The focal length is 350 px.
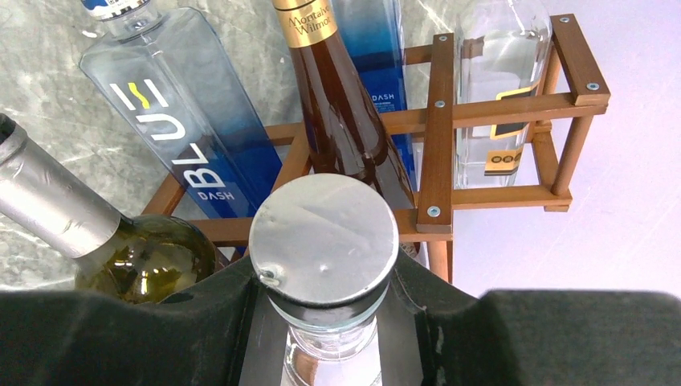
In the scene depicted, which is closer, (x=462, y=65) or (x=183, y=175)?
(x=183, y=175)

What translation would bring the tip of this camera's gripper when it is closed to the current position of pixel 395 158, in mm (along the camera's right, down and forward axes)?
(42, -43, 114)

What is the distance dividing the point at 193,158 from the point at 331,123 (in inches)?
3.93

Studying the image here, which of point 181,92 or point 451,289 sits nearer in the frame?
point 451,289

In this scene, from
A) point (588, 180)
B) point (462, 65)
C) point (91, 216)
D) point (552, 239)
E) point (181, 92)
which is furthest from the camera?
point (552, 239)

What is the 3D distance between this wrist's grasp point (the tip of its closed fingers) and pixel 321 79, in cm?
10.0

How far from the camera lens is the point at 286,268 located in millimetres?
76

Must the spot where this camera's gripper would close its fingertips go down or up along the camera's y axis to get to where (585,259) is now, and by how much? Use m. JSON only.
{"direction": "down", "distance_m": 0.060}

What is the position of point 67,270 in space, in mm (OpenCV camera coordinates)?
(-264, 75, 326)

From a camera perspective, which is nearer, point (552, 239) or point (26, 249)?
point (26, 249)

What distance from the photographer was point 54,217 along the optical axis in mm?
146

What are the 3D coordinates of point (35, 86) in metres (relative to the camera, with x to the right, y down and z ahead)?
(-0.220, -0.074, 0.244)

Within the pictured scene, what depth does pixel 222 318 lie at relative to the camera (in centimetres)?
6.2

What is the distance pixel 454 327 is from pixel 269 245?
0.05 meters

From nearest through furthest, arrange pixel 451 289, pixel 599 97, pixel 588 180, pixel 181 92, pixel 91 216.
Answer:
pixel 451 289 → pixel 91 216 → pixel 181 92 → pixel 599 97 → pixel 588 180

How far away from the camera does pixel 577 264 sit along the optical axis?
0.41 meters

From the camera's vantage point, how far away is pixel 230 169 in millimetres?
251

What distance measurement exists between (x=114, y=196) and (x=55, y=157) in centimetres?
5.6

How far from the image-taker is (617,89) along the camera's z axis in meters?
0.37

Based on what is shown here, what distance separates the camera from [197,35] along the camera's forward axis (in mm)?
210

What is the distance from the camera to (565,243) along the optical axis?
0.41 meters

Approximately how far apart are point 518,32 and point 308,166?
186mm

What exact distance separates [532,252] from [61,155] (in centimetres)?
50.7

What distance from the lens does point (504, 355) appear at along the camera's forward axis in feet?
0.10

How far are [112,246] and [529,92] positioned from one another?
1.008 feet

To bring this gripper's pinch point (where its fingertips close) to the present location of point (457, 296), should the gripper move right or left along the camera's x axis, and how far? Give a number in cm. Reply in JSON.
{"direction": "right", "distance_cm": 2.9}

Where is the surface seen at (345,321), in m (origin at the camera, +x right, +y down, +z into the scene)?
(0.000, 0.030, 0.081)
